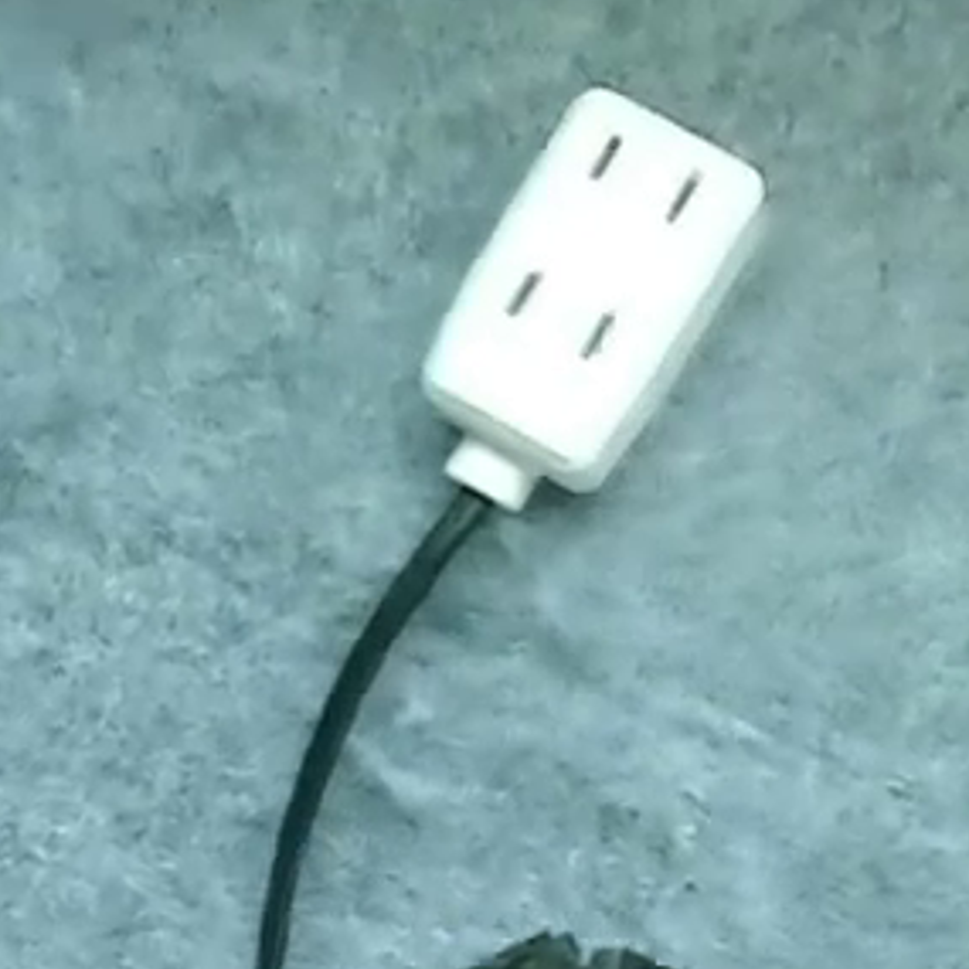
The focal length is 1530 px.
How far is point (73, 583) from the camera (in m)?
0.24
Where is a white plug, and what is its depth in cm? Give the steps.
Location: (623, 243)
Opposite edges: (473, 487), (687, 135)
Size in the image = √((687 - 473)² + (487 - 135)²) = 412 px
Real size ≈ 5.9 cm
Depth = focal length · real size / size in the image = 1530 · 5.9 / 412 = 21.9 cm
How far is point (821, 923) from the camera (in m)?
0.23
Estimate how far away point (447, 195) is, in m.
0.24
